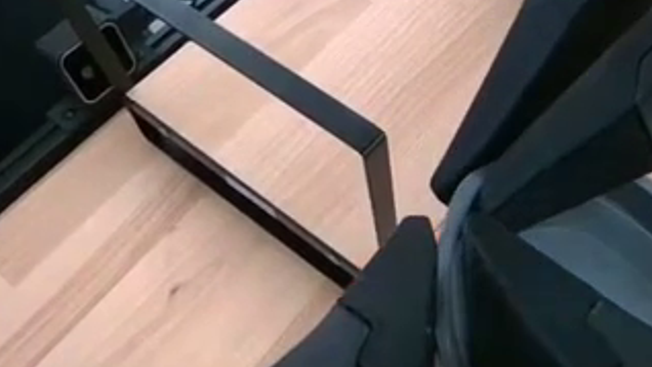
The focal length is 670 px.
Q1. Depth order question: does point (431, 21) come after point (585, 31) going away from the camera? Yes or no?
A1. Yes.

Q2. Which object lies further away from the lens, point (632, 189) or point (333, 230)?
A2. Point (333, 230).

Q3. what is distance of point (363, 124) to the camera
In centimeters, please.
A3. 20.4 cm.

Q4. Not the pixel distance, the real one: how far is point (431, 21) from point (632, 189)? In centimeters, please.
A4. 29.9 cm.

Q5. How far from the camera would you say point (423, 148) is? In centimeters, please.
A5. 35.3 cm.

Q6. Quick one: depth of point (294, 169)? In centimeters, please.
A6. 35.7 cm.

